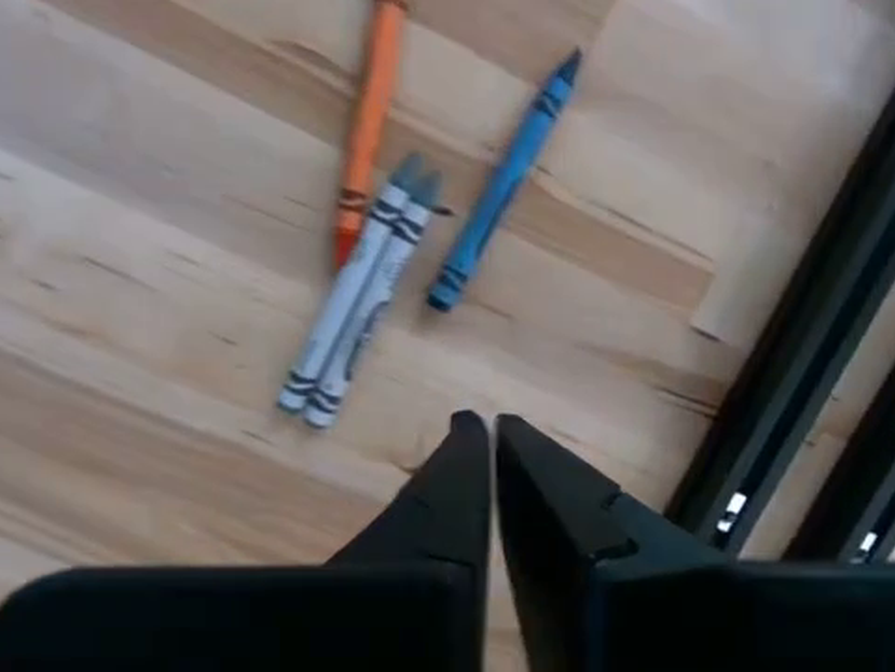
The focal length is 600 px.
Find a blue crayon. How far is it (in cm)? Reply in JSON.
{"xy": [543, 114], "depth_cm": 18.9}
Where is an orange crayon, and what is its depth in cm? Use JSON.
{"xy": [377, 90], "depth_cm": 17.9}
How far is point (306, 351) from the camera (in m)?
0.194
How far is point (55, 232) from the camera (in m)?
0.183
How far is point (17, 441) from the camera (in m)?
0.193
